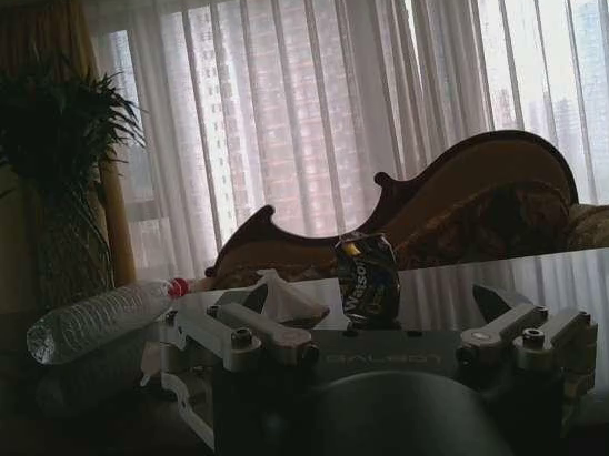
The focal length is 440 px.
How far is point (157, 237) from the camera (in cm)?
272.4
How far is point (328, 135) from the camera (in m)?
2.546
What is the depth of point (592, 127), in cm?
235.4
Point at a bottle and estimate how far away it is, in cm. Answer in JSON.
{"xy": [70, 331], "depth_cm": 48.0}
